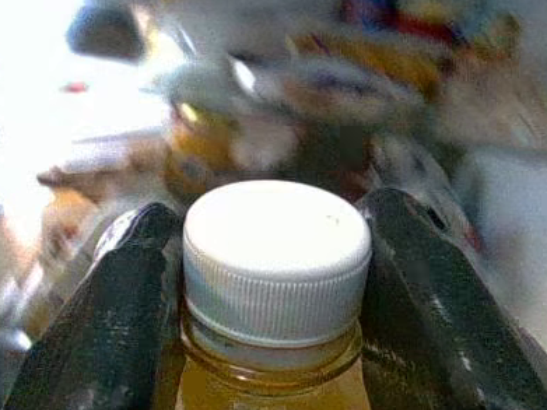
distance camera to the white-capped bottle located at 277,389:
8.2 cm
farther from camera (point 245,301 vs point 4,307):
point 4,307
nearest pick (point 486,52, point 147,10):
point 147,10
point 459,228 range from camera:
53.6 cm
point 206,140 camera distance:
56.3 cm
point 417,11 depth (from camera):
63.6 cm
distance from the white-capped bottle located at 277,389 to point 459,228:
48.4 cm
